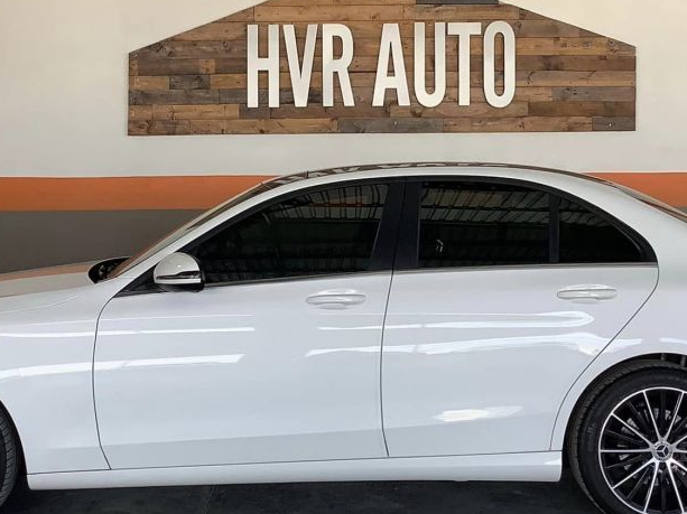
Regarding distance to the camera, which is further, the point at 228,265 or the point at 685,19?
the point at 685,19

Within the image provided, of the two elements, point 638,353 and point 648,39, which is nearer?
point 638,353

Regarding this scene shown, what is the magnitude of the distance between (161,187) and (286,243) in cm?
371

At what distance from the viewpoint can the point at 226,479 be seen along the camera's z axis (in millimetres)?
4257

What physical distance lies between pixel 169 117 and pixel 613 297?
4490 mm

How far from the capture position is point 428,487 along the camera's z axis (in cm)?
501

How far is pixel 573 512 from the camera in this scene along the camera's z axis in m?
4.66

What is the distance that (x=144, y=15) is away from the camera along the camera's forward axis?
7.84m

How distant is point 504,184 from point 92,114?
437cm

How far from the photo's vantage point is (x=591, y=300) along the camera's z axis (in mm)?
4263

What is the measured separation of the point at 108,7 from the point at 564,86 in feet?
11.5

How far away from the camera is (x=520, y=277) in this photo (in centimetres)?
432

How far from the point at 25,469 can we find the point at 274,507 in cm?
111

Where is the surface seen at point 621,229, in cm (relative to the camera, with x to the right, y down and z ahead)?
(117, -12, 440)

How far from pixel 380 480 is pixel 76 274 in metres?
1.70

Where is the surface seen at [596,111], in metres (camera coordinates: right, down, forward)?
(1.90, -1.09, 7.82)

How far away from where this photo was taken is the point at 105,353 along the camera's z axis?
418cm

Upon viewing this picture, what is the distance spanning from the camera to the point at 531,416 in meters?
4.26

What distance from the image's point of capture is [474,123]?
7.82 meters

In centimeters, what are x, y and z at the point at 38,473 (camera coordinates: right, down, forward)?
(-125, 89, 421)

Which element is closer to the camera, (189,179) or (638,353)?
(638,353)
